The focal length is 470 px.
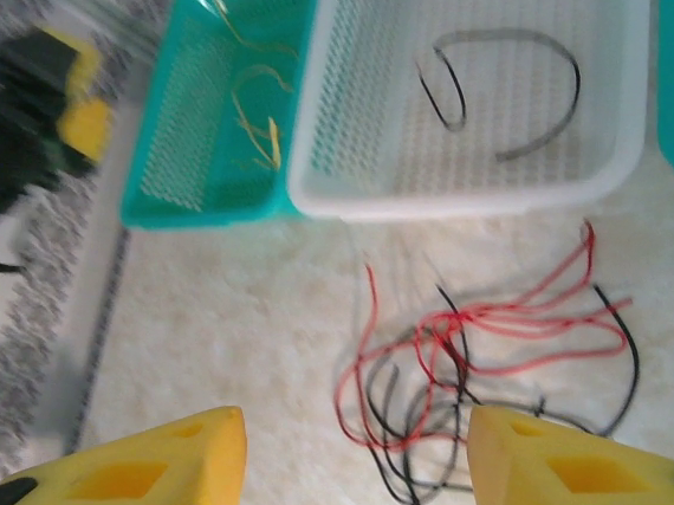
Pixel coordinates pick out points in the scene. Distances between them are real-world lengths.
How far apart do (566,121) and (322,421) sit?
1.136 feet

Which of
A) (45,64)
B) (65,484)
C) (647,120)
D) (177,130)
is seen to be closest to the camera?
(65,484)

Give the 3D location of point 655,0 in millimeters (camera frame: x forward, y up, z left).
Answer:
(288, 162, -204)

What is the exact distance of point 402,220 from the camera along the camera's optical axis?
1.482ft

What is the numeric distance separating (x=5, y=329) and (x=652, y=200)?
0.784 m

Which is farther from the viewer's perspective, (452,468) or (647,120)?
(452,468)

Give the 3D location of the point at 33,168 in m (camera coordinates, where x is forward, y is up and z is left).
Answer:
(0.361, 0.064, 0.232)

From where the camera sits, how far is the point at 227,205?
60.3 cm

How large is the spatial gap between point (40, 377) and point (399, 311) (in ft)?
1.897

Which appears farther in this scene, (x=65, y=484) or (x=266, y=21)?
(x=266, y=21)

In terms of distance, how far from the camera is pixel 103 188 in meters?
0.775

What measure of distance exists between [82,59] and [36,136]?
6.7cm

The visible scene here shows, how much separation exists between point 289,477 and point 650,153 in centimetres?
42.4

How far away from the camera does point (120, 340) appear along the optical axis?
674 millimetres

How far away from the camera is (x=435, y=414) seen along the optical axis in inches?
15.13

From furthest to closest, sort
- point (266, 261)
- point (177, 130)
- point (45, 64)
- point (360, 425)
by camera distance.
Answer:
point (177, 130) > point (266, 261) > point (360, 425) > point (45, 64)

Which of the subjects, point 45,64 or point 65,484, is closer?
point 65,484

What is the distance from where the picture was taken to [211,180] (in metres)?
0.626

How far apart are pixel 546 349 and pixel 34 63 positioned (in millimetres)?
429

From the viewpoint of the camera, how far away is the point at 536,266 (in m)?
0.369

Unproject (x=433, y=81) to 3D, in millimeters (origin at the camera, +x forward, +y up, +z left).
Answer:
(464, 172, -97)

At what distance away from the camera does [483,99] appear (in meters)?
0.426

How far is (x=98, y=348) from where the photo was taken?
765 mm
